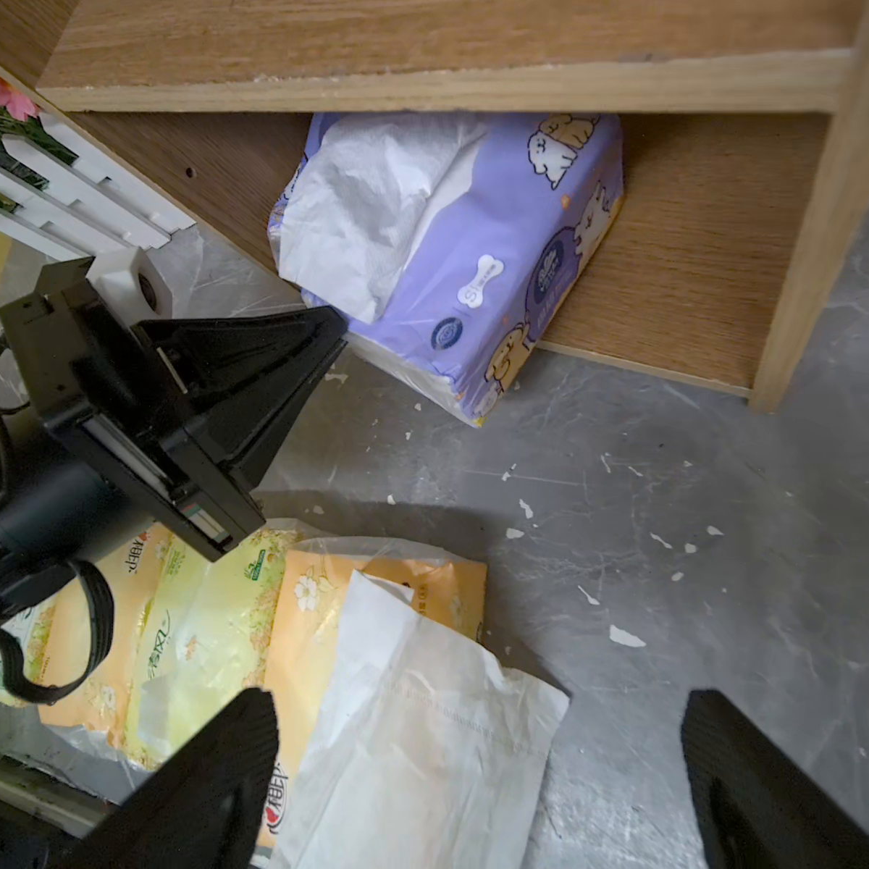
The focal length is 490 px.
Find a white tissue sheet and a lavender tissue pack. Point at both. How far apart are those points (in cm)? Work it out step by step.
White tissue sheet: pixel (420, 776), depth: about 20.3 cm
Lavender tissue pack: pixel (439, 221), depth: about 21.5 cm
Offset in the image plane: about 22.0 cm
Depth offset = 21.5 - 20.3 = 1.2 cm
Distance = sqrt(offset in the image plane^2 + depth offset^2) = sqrt(22.0^2 + 1.2^2) = 22.0 cm
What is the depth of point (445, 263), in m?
0.21
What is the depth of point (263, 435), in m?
0.20
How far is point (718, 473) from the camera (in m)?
0.23
